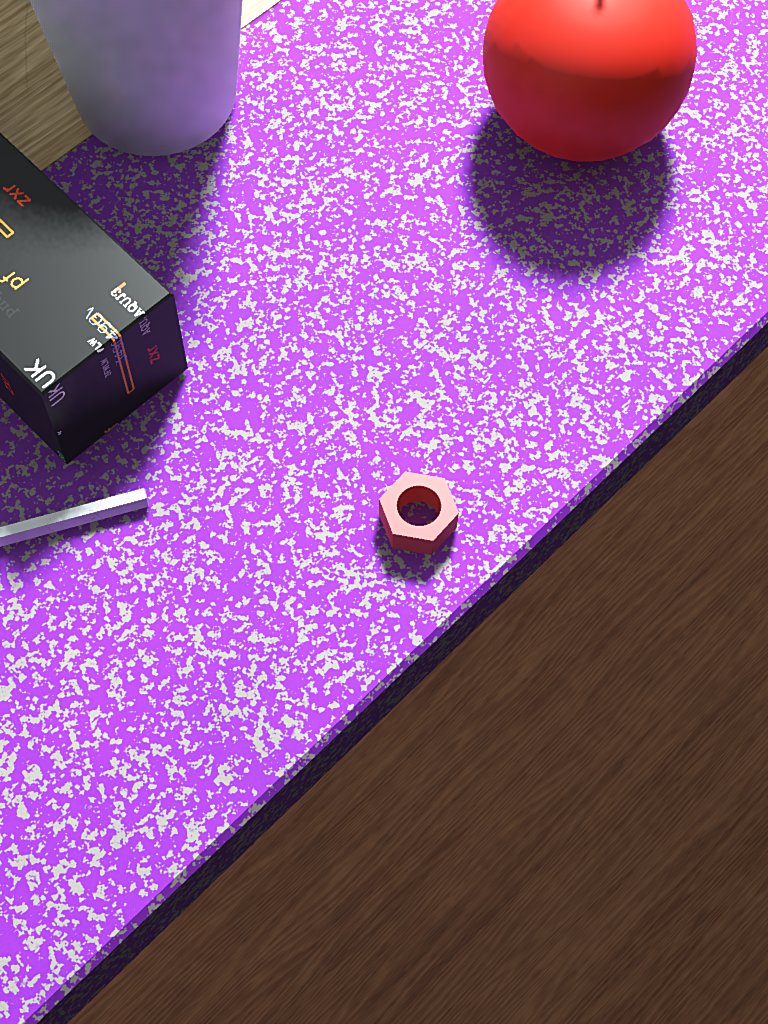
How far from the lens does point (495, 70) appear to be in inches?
18.55

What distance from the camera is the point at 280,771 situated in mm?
418

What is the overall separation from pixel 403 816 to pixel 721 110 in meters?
0.675

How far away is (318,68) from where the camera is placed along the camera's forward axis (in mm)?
515

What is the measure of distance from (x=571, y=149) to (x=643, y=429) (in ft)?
0.286

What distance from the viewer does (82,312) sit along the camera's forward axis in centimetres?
42.7

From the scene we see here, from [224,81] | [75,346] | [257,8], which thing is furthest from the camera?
[257,8]

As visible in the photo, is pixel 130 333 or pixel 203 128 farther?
pixel 203 128

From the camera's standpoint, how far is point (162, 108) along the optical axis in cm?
47.4

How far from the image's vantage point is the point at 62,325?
42.5cm

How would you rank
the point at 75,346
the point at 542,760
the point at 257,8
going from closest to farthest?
1. the point at 75,346
2. the point at 257,8
3. the point at 542,760

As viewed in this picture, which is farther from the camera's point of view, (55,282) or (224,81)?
(224,81)

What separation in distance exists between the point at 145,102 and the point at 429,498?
14.5cm

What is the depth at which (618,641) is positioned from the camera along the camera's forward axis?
1145 mm

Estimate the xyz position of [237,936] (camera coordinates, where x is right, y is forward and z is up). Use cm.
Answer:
(-9.6, 105.4, -28.0)

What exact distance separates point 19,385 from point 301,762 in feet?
0.412

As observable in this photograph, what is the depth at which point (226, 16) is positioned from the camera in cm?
45.5

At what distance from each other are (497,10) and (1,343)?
0.578 ft

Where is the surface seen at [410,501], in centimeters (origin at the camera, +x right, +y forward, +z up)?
(0.7, 45.0, 0.3)

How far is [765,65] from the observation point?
0.518m

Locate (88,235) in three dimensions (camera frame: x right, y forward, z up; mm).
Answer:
(-81, 437, 75)

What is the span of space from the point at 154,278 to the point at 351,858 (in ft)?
2.332
